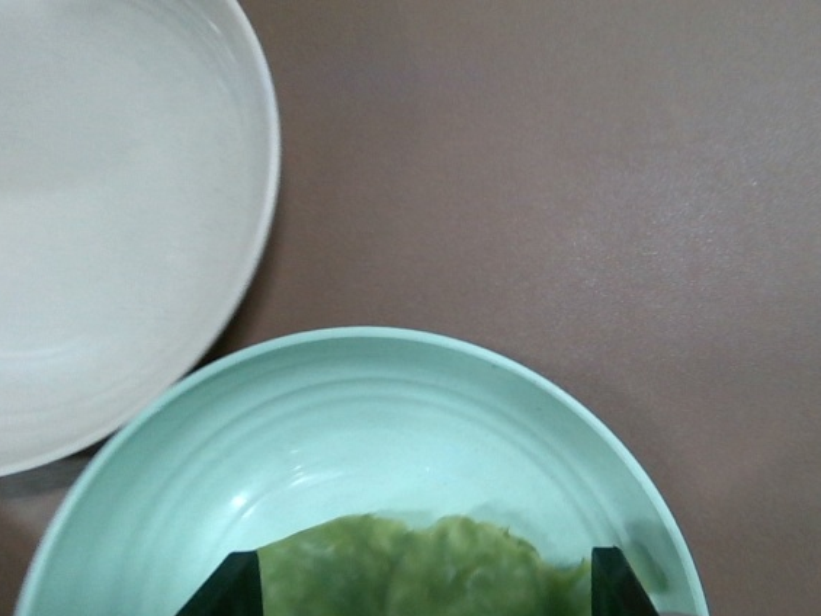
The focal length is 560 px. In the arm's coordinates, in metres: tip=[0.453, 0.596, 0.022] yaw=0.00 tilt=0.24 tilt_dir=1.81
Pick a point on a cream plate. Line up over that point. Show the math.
Cream plate: at (138, 124)
Spot straight below the gripper: (427, 555)
Gap right in the image ≈ -0.101 m
Gap up in the image ≈ 0.143 m
Image right, in the arm's axes = (cos(yaw), sin(yaw)) = (cos(0.00), sin(0.00)) = (1.000, 0.000)
Image up, in the arm's axes = (-sin(yaw), cos(yaw)) = (0.000, 1.000)
Move = gap right · image right + gap up · image up = -0.101 · (1.000, 0.000) + 0.143 · (0.000, 1.000) = (-0.101, 0.143) m
Target = tip + move = (0.453, 0.596) + (-0.101, 0.143) = (0.352, 0.739) m
Distance to move = √((-0.101)² + 0.143²) = 0.175 m
Lined up to begin with (within 0.02 m)? 0.175 ≥ 0.02, so no
